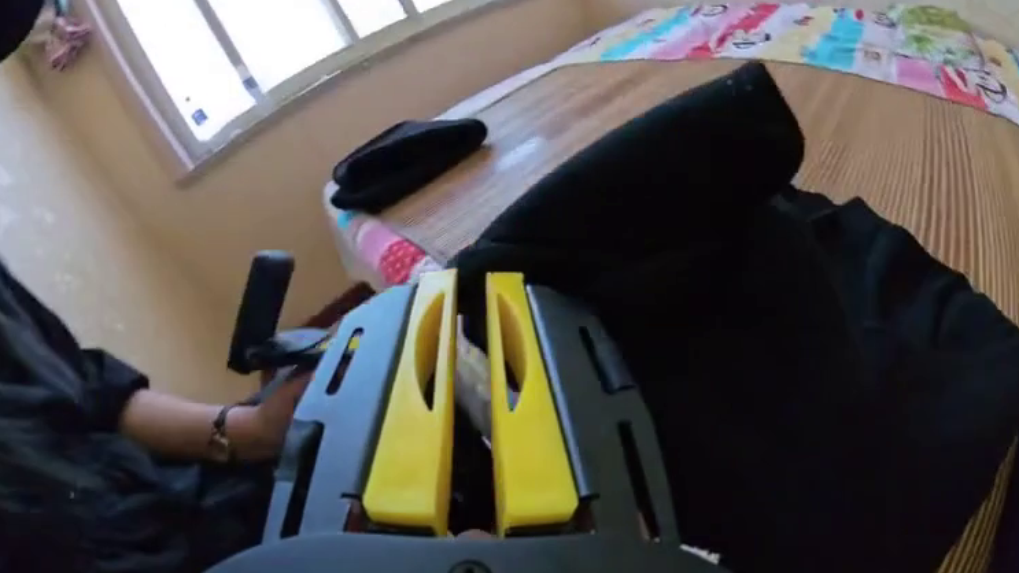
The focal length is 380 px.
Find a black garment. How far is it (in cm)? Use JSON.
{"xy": [402, 159], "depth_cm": 82.3}
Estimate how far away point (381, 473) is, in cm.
6.4
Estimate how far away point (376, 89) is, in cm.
156.5
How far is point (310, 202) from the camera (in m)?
1.63
